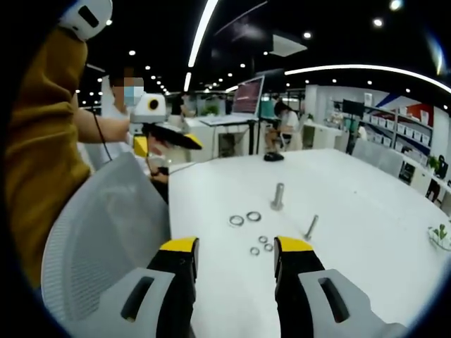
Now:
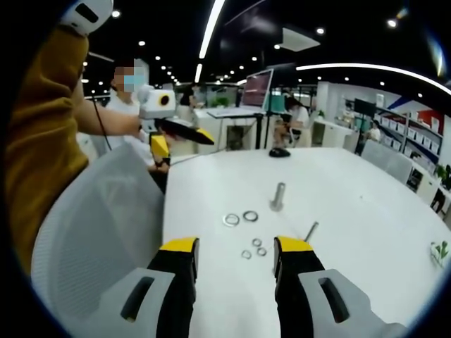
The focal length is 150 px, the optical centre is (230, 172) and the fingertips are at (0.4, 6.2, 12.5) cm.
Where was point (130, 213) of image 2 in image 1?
[130, 224]
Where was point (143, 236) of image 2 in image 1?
[147, 246]
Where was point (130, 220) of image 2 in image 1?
[130, 231]
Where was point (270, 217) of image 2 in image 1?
[273, 216]
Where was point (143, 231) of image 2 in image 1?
[147, 241]
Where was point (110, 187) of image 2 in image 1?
[109, 198]
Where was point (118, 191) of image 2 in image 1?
[116, 202]
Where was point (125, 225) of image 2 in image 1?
[126, 236]
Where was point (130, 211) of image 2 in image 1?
[130, 222]
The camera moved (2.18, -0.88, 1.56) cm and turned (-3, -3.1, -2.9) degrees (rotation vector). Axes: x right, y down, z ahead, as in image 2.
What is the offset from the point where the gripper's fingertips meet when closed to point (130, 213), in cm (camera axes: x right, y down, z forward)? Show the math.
In image 1: (130, 224)
Lens distortion: too large to triangulate
Estimated depth ≈ 22.9 cm
Right of the camera ≈ -18.7 cm
Down from the camera ≈ 7.8 cm
From the fingertips = (right, down, depth) - fingertips = (-18.7, 7.8, 22.9) - (0.4, 6.2, 12.5) = (-19.1, 1.6, 10.4) cm
Between the fingers? no
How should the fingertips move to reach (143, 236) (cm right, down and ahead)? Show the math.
In image 1: (147, 246)
Lens distortion: too large to triangulate
Estimated depth ≈ 23.0 cm
Right of the camera ≈ -16.4 cm
Down from the camera ≈ 12.1 cm
From the fingertips = (right, down, depth) - fingertips = (-16.4, 12.1, 23.0) - (0.4, 6.2, 12.5) = (-16.8, 5.9, 10.5) cm
Between the fingers? no
